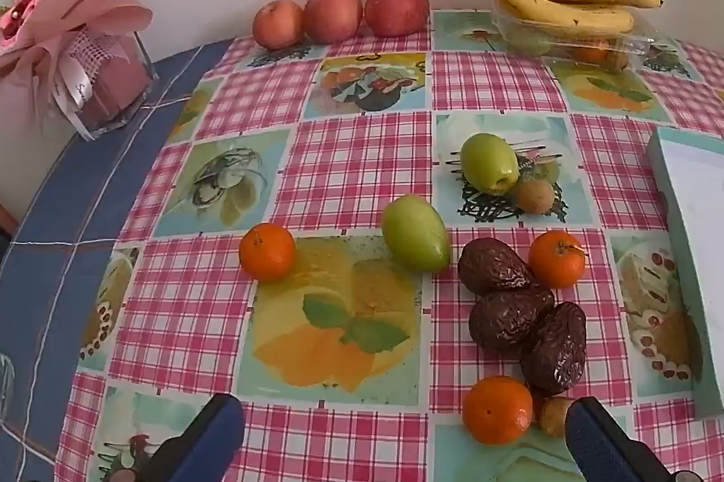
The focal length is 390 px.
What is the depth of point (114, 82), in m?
0.358
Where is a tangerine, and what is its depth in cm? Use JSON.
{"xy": [497, 406], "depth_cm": 17.8}
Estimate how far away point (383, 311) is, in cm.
23.8
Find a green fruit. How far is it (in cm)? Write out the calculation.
Position in the image: (413, 230)
Endpoints: (397, 199), (434, 272)
Span in pixels = sqrt((434 - 397)^2 + (272 - 199)^2) = 82 px
Actual span ≈ 4.9 cm
Distance from the camera = focal length * actual span / span in pixels = 390 * 4.9 / 82 = 23.3 cm
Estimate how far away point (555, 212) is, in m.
0.260
